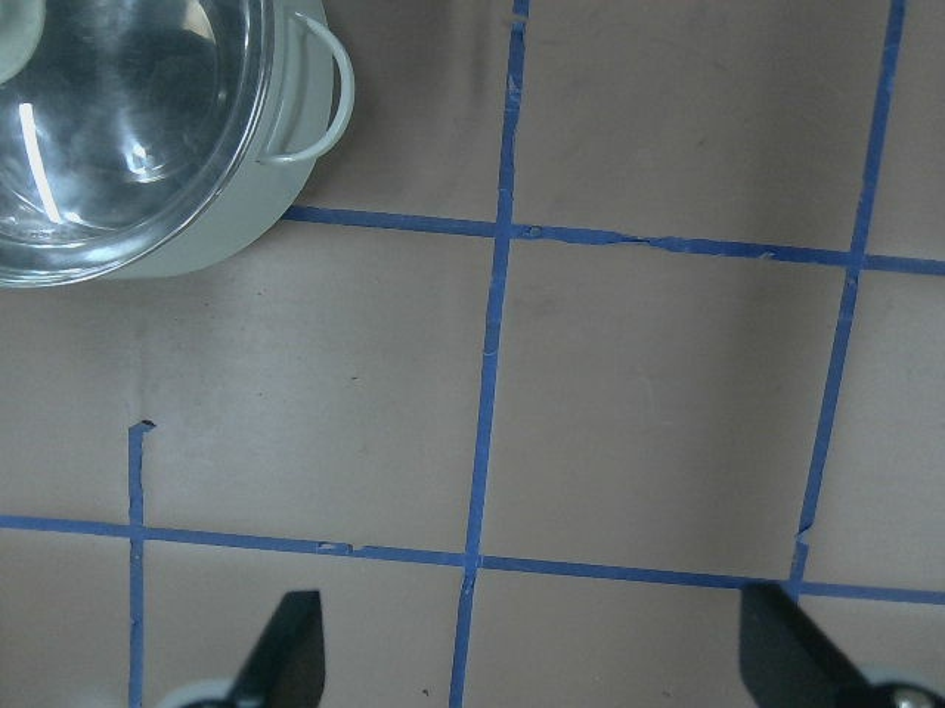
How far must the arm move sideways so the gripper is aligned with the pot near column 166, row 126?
left: 7.7 inches
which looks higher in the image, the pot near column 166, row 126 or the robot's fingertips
the pot near column 166, row 126
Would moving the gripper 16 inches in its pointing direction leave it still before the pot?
no
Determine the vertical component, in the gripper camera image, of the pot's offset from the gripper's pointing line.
up: 6.5 inches
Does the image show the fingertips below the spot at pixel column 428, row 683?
no
